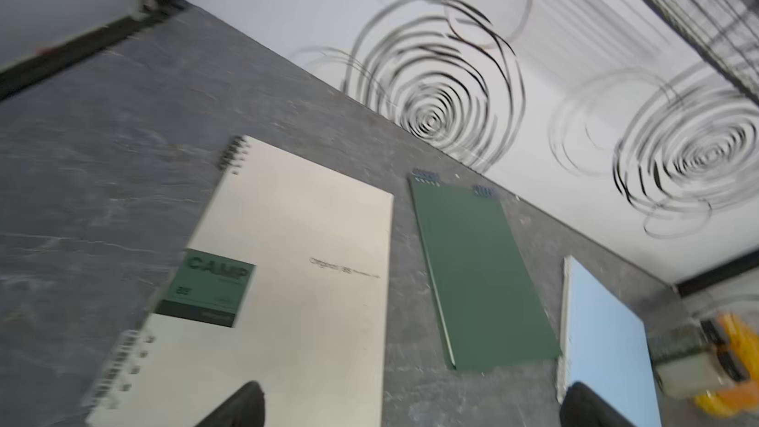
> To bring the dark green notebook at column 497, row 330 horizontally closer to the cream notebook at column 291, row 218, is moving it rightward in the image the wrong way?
yes
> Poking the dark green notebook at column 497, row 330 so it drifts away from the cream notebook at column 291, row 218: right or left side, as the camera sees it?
left
